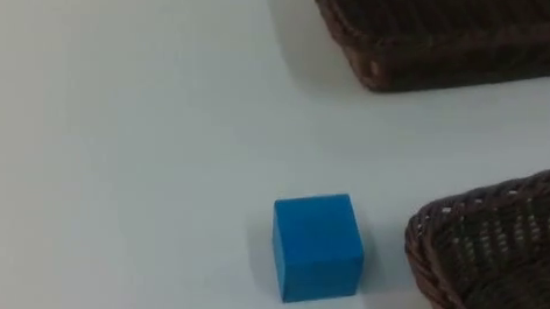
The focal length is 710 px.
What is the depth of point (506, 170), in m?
0.54
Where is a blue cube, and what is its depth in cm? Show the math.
Pixel: (319, 254)
Opposite edges: (312, 197), (323, 297)
Size in pixels = sqrt((323 - 312)**2 + (297 - 197)**2) = 101 px
Actual size ~ 6.5 cm
Distance = focal length * actual size / size in pixels = 710 * 6.5 / 101 = 45.7 cm
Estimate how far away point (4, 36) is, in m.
0.63
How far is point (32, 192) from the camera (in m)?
0.52
